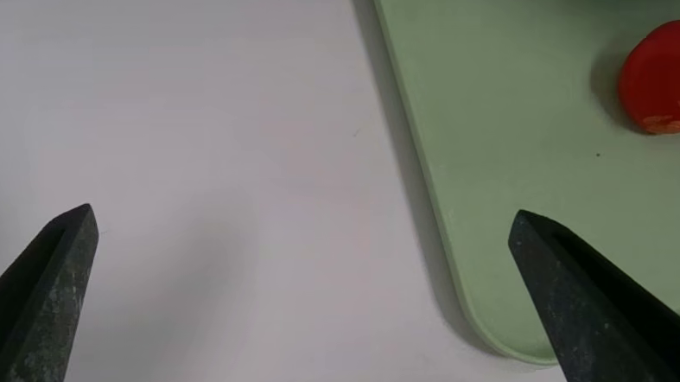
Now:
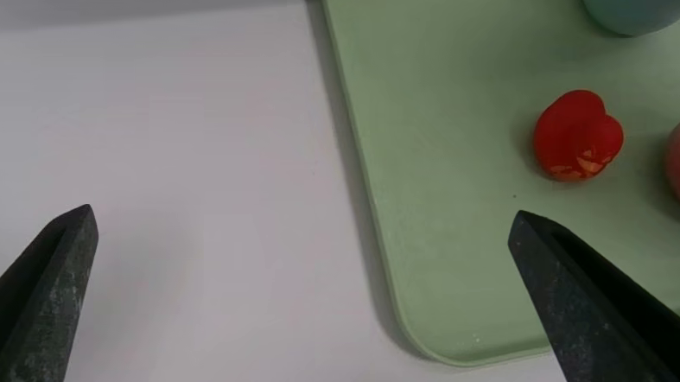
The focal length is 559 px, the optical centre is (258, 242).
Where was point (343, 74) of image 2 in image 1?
[384, 22]
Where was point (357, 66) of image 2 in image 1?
[400, 12]
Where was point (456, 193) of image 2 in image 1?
[527, 156]
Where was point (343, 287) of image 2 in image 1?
[396, 274]
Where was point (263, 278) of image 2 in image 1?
[301, 269]
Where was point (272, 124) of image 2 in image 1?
[303, 88]
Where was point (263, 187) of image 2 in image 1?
[297, 161]
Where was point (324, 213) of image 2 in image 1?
[369, 188]
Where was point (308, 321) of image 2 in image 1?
[356, 316]
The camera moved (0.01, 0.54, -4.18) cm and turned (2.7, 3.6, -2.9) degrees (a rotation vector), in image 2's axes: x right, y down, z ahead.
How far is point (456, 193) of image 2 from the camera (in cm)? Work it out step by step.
In image 1: (527, 156)
Lens distortion: small
With the camera's turn undone = (527, 156) rotated by (-2.7, -3.6, 2.9) degrees = (487, 197)
Parallax in x = 487 − 456 = 31 px
Pixels from centre = 487 − 258 = 229 px
Depth = (focal length × move right − pixels from centre × move ahead) ÷ parallax = (559 × 0.01 − 229 × (-4.18)) ÷ 31 = (5.59 − (-957.22)) ÷ 31 = 962.81 ÷ 31 = 31.1 cm
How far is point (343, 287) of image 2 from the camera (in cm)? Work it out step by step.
In image 1: (396, 274)
Lens distortion: small
With the camera's turn undone = (396, 274) rotated by (-2.7, -3.6, 2.9) degrees = (357, 306)
Parallax in y = 306 − 287 = 19 px
Pixels from centre = 306 − 242 = 64 px
Depth = (focal length × move down − pixels from centre × move ahead) ÷ parallax = (559 × 0.54 − 64 × (-4.18)) ÷ 19 = (301.86 − (-267.52)) ÷ 19 = 569.38 ÷ 19 = 30.0 cm
